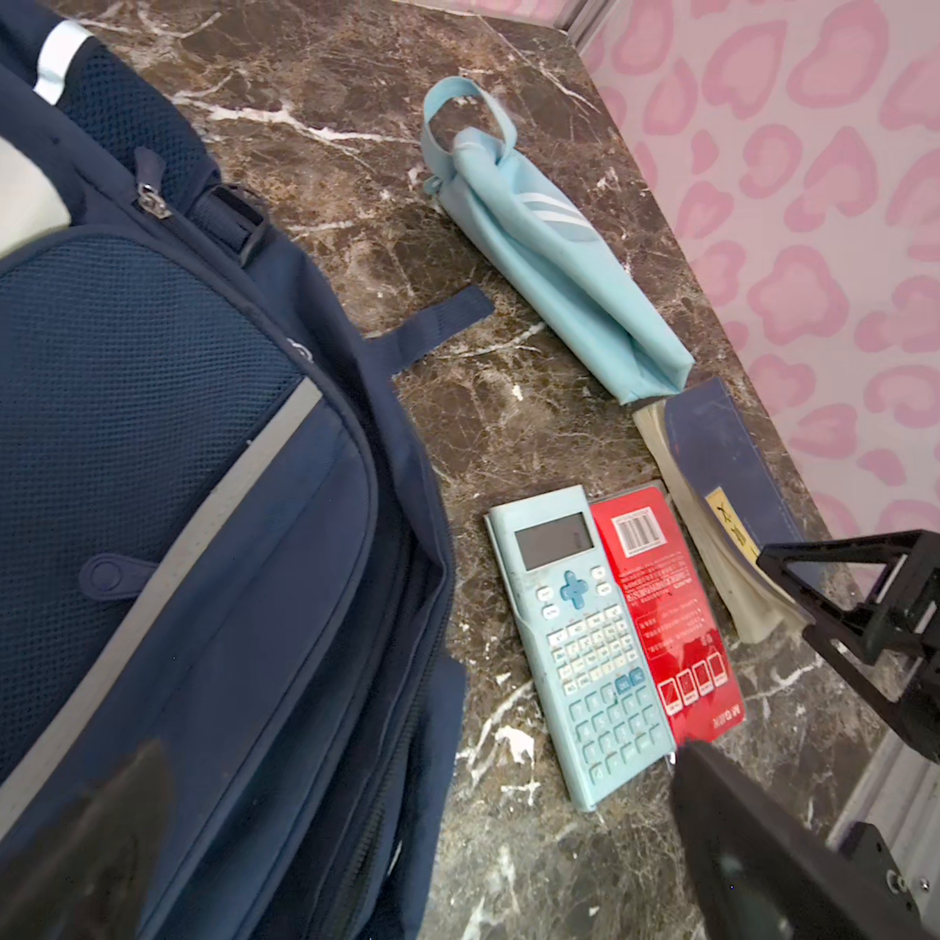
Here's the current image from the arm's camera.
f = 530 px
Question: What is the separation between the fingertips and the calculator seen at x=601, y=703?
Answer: approx. 25.0 cm

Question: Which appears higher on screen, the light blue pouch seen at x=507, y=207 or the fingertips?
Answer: the light blue pouch seen at x=507, y=207

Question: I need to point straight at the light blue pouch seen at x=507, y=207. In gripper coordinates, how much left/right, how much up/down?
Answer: 6.3 cm to the right and 7.7 cm up

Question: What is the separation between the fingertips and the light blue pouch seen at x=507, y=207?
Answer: approx. 33.2 cm

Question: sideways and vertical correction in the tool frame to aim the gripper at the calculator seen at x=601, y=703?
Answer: 11.0 cm to the right and 16.3 cm down

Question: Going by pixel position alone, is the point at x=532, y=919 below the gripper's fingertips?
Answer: yes

